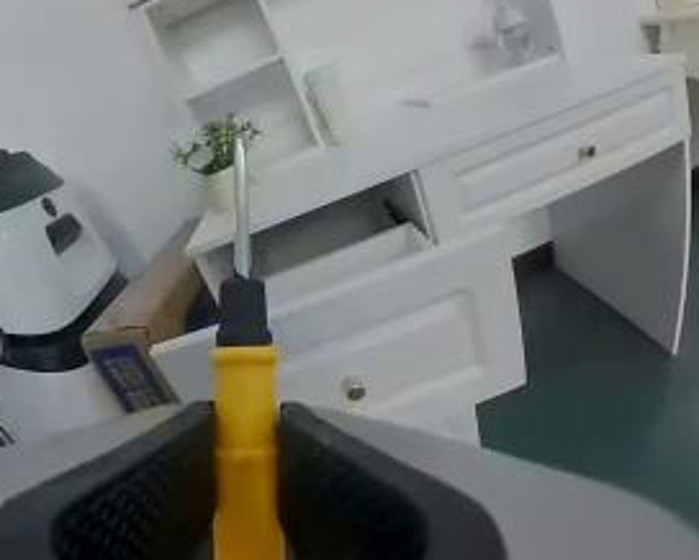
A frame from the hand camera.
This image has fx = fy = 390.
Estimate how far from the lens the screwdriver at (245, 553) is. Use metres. 0.104 meters.
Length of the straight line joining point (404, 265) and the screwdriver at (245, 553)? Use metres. 0.306 meters.
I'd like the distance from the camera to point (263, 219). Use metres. 0.590 meters.
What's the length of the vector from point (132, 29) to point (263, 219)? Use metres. 0.827 meters.
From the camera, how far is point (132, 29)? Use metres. 0.855 meters.
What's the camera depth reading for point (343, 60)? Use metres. 1.026 meters.
